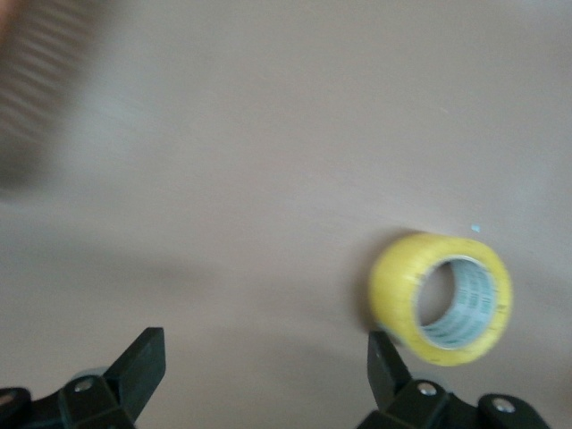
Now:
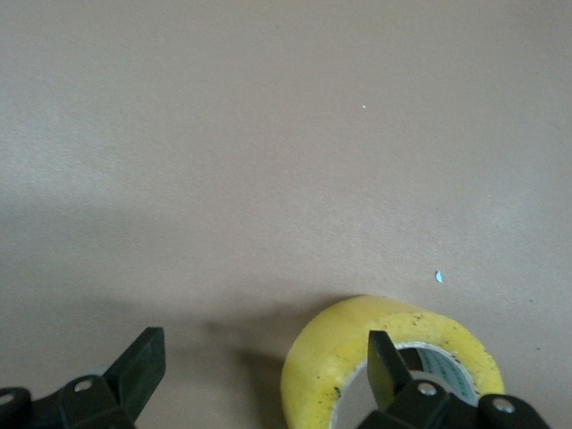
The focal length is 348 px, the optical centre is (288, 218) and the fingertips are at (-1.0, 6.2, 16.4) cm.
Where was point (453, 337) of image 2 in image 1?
[487, 255]
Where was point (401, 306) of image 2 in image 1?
[454, 237]
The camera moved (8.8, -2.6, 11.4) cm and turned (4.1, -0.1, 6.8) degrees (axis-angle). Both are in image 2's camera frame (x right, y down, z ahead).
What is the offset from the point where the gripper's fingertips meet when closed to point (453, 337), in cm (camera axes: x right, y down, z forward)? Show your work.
In image 1: (487, 255)
Lens distortion: small
With the camera's turn undone = (487, 255) rotated by (-4.1, 0.1, -6.8) degrees = (494, 256)
Shift in y = 256 - 337 = -81 px
Pixels from centre = 256 - 218 = 38 px
Depth = (focal length · move down - pixels from centre · move ahead) / shift = (348 · (-2.6) - 38 · 11.4) / (-81) = (-904.8 - 433.2) / (-81) = -1338 / (-81) = 16.5 cm
Right of the camera = (x - centre x) · depth / focal length = (453 - 288) · 16.5 / 348 = 7.8 cm
Down from the camera = (y - centre y) · depth / focal length = (337 - 218) · 16.5 / 348 = 5.6 cm
Offset = (right, down, depth) - fingertips = (7.8, 5.6, 16.5) - (-1.0, 6.2, 16.4) = (8.8, -0.6, 0.1) cm
Would the fingertips close on that exact spot? no
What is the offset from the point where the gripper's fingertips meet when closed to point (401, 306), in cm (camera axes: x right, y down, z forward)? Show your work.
In image 1: (454, 237)
Lens distortion: small
With the camera's turn undone = (454, 237) rotated by (-4.1, 0.1, -6.8) degrees = (458, 242)
Shift in y = 242 - 306 = -64 px
Pixels from centre = 242 - 218 = 24 px
Depth = (focal length · move down - pixels from centre · move ahead) / shift = (348 · (-2.6) - 24 · 11.4) / (-64) = (-904.8 - 273.6) / (-64) = -1178.4 / (-64) = 18.4 cm
Right of the camera = (x - centre x) · depth / focal length = (401 - 288) · 18.4 / 348 = 6.0 cm
Down from the camera = (y - centre y) · depth / focal length = (306 - 218) · 18.4 / 348 = 4.7 cm
Offset = (right, down, depth) - fingertips = (6.0, 4.7, 18.4) - (-1.0, 6.2, 16.4) = (7.0, -1.5, 2.0) cm
Would the fingertips close on that exact spot? no
